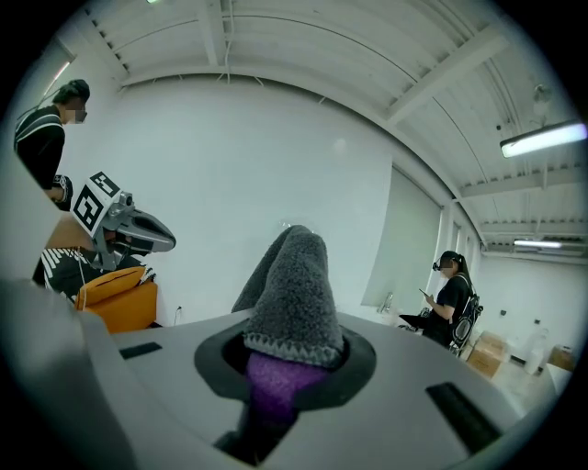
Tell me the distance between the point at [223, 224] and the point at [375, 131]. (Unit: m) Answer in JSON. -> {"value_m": 1.817}
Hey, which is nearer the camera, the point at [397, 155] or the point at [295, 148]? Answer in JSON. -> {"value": "point at [295, 148]"}
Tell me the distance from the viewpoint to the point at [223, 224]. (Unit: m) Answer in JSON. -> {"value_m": 0.948}
